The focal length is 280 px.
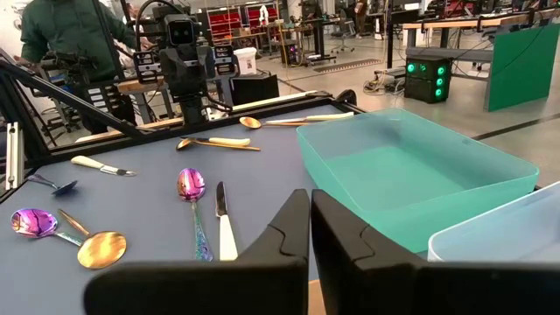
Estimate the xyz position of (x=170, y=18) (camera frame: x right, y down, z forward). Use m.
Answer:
(-0.203, -0.257, 0.527)

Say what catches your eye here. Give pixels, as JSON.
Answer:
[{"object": "person", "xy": [60, 35]}]

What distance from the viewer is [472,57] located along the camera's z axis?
280.0 centimetres

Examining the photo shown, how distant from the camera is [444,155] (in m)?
0.41

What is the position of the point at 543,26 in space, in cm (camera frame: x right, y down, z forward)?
(235.8, -116.3, 253.0)

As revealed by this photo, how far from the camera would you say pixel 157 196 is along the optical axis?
1.502 feet

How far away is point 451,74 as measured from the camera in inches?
118.24

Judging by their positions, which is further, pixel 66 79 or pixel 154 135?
pixel 66 79

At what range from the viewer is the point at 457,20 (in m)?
2.79

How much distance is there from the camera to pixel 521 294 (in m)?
0.04

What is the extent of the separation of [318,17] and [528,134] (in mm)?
3584

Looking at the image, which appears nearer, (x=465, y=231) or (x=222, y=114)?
(x=465, y=231)

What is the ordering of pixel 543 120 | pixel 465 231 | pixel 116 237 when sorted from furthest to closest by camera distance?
pixel 543 120 → pixel 116 237 → pixel 465 231

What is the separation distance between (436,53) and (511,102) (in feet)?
2.87

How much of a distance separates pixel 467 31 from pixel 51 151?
408.1 cm

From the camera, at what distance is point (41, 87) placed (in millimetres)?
612

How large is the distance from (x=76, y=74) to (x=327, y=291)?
2.34 meters

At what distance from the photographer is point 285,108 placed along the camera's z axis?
76.2 cm
